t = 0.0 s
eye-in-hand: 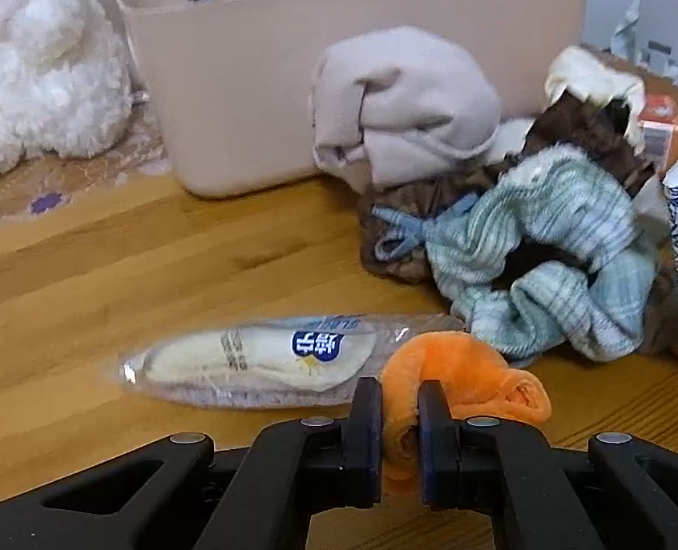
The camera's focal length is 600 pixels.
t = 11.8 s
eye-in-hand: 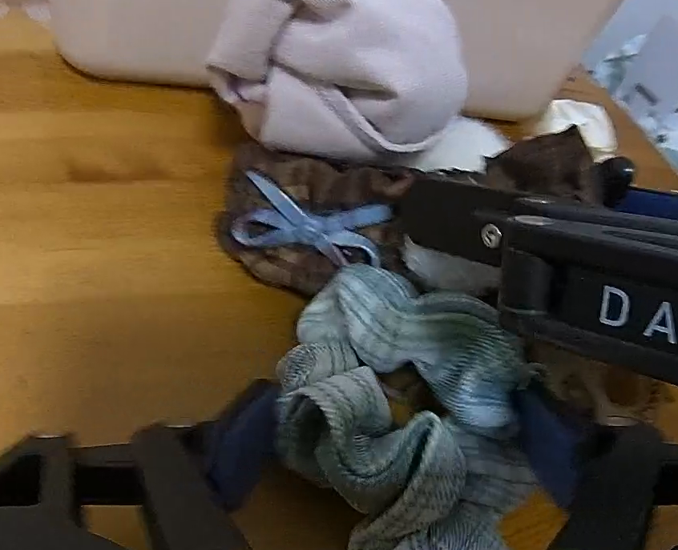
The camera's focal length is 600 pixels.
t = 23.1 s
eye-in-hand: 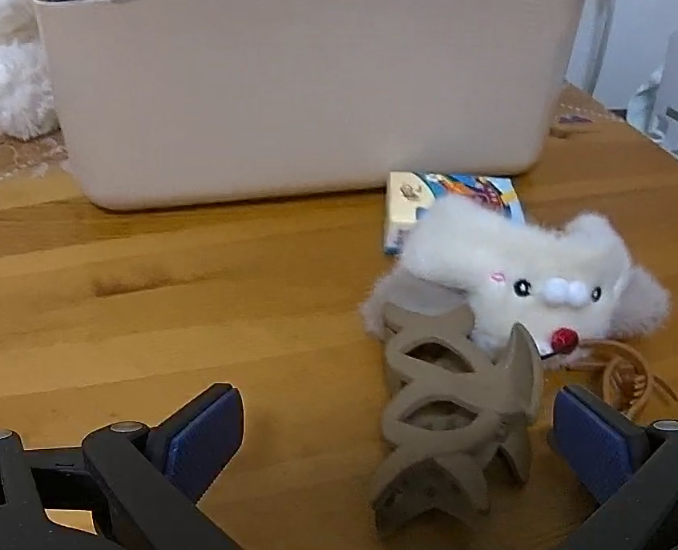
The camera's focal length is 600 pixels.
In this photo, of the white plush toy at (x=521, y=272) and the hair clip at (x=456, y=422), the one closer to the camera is the hair clip.
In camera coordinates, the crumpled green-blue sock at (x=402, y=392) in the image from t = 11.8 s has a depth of one hundred thirty-eight millimetres.
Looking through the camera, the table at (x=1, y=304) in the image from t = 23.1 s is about two hundred fifty-two millimetres away.
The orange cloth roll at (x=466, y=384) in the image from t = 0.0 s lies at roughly one hundred fifty-nine millimetres from the camera.
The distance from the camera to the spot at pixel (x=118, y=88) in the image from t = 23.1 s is two hundred fifty-four millimetres.
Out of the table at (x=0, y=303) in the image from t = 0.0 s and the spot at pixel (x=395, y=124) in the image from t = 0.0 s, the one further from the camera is the table at (x=0, y=303) in the image from t = 0.0 s.
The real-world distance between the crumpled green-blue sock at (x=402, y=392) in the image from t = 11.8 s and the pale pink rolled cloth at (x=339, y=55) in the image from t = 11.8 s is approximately ninety-one millimetres.
